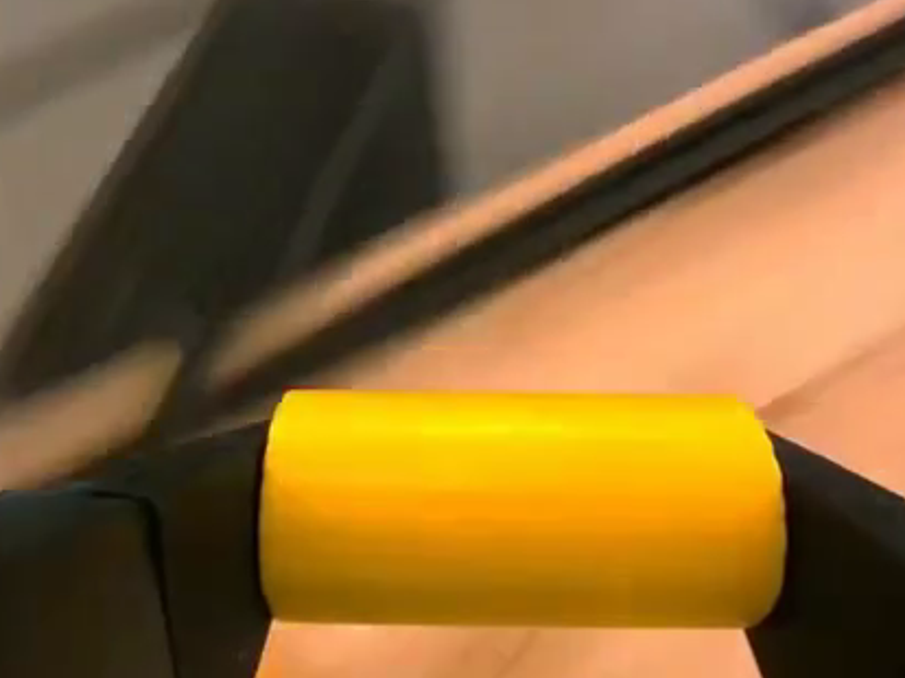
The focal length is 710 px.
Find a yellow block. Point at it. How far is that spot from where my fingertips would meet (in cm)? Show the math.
Where the fingertips would meet: pixel (494, 455), depth ~ 11.0 cm
Yellow block: pixel (556, 510), depth ~ 7.8 cm
Ahead = object depth - fingertip depth = 7.8 - 11.0 = -3.2 cm
Right of the fingertips ~ 0.4 cm
Down from the fingertips ~ 0.1 cm
Distance = sqrt(ahead**2 + right**2 + down**2) = sqrt((-3.2)**2 + 0.4**2 + 0.1**2) = 3.2 cm
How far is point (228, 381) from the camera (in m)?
0.290
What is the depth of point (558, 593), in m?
0.079
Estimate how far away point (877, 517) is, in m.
0.071
